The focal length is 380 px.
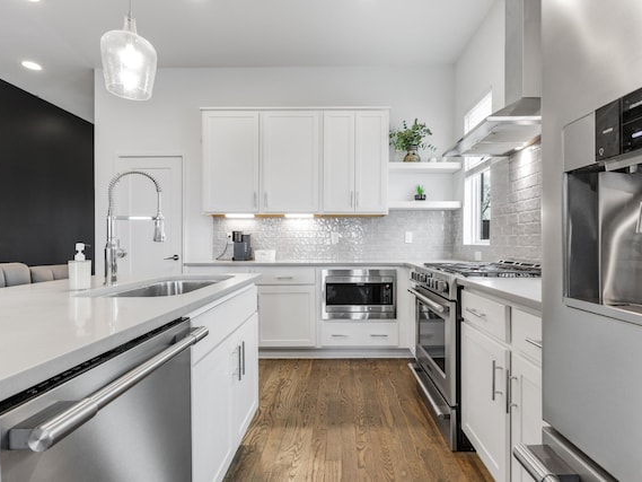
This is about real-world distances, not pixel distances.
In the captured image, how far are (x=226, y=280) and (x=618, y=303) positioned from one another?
168 cm

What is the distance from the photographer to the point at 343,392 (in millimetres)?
2851

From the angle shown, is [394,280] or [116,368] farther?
[394,280]

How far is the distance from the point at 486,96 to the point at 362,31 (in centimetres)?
125

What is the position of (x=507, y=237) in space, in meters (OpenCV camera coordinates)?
(1.41, -0.03, 2.84)

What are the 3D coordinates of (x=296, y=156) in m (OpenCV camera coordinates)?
(-0.24, -0.85, 3.82)

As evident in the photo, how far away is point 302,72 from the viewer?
13.7 feet

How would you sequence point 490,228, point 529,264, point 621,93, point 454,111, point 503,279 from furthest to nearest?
point 454,111 > point 490,228 > point 529,264 > point 503,279 > point 621,93

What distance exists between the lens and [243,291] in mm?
1999

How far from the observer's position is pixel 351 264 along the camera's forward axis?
141 inches

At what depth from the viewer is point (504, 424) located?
59.0 inches

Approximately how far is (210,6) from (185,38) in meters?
0.65

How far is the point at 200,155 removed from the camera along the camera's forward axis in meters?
4.23

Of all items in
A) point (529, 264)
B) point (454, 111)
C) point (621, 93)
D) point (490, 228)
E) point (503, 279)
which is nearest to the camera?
point (621, 93)

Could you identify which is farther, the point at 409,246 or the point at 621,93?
the point at 409,246

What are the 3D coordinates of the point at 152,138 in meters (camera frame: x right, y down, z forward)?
(-1.84, -1.13, 4.25)

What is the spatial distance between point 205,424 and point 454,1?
3.34m

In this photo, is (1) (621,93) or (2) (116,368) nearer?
(1) (621,93)

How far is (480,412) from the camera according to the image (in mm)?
1762

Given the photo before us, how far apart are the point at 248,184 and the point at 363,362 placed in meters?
2.07

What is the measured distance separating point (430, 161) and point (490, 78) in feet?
3.28

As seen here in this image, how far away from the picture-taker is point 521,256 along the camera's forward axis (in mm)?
2605

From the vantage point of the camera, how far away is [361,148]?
149 inches
